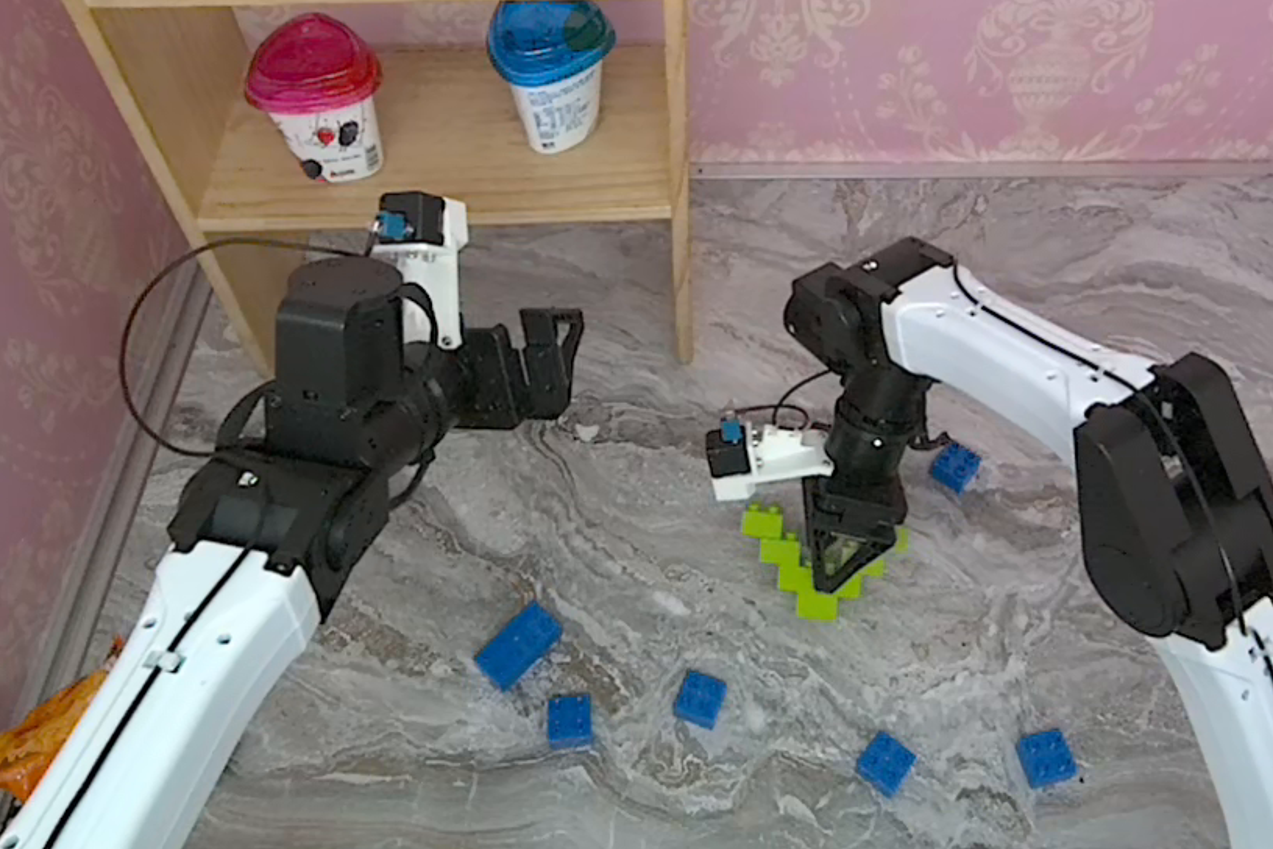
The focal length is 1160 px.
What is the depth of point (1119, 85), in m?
1.179
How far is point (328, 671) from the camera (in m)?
0.896
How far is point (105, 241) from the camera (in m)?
1.062
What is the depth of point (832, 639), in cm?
90.9
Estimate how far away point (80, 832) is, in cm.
42.8
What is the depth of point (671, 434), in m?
1.029
